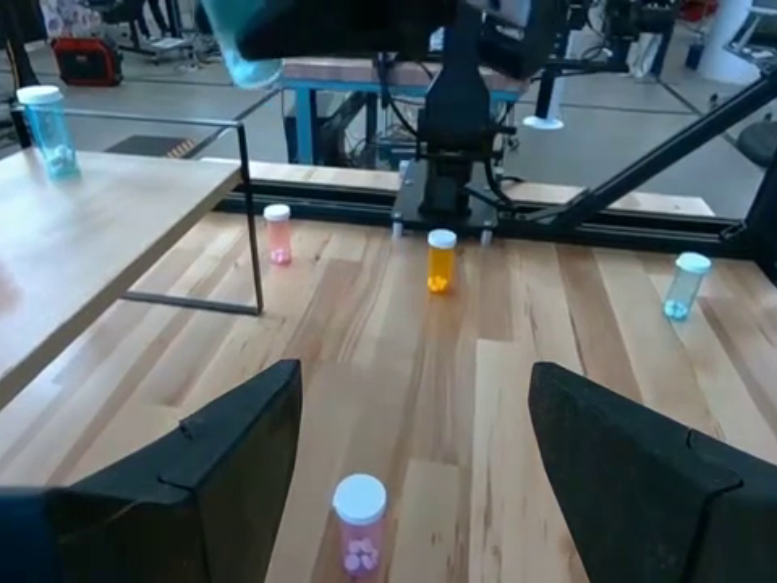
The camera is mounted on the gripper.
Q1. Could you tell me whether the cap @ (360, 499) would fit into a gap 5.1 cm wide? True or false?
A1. true

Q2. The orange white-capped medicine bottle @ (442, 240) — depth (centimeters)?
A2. 51.2 cm

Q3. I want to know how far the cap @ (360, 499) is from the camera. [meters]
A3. 0.269 m

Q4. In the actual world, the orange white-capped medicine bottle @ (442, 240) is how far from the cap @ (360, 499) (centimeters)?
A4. 29.9 cm

